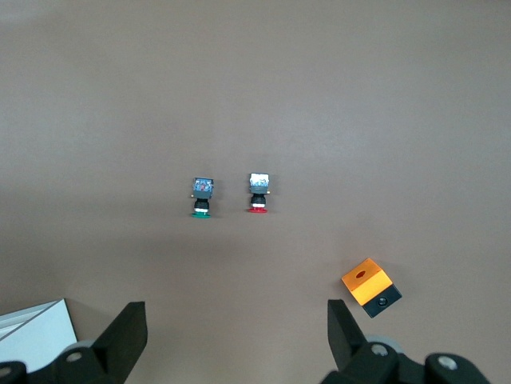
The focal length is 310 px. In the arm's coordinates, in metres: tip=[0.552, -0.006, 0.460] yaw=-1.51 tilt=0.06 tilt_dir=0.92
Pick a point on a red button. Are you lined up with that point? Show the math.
Red button: pixel (258, 194)
Where the gripper would land: (260, 207)
Error right in the picture ≈ -0.005 m
Error up in the picture ≈ 0.023 m
Picture right, in the arm's axes = (cos(yaw), sin(yaw)) = (cos(-1.51), sin(-1.51)) = (0.061, -0.998)
Picture up, in the arm's axes = (-sin(yaw), cos(yaw)) = (0.998, 0.061)
Move = error right × picture right + error up × picture up = -0.005 × (0.061, -0.998) + 0.023 × (0.998, 0.061) = (0.023, 0.006) m
Target = tip + move = (0.552, -0.006) + (0.023, 0.006) = (0.575, 0.000) m
Distance to move = √(0.023² + 0.006²) = 0.024 m
Lined up (within 0.02 m)? 0.024 ≥ 0.02, so no
